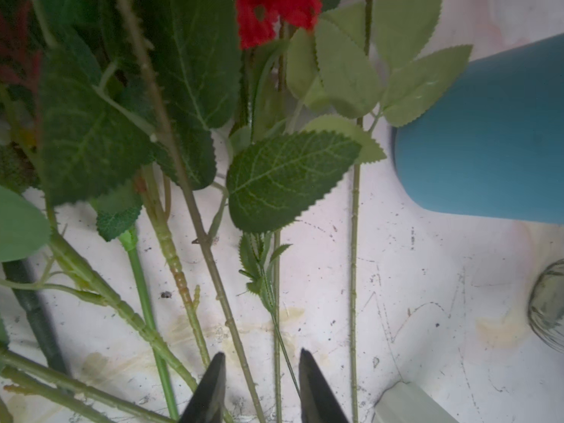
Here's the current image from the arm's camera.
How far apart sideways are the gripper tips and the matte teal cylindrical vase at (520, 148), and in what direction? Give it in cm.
right: 12.5
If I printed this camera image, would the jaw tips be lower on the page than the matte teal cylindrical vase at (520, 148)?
yes
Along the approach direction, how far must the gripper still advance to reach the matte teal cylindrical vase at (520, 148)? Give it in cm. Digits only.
6.3
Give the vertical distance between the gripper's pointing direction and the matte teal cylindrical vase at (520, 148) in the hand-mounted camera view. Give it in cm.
up: 6.2
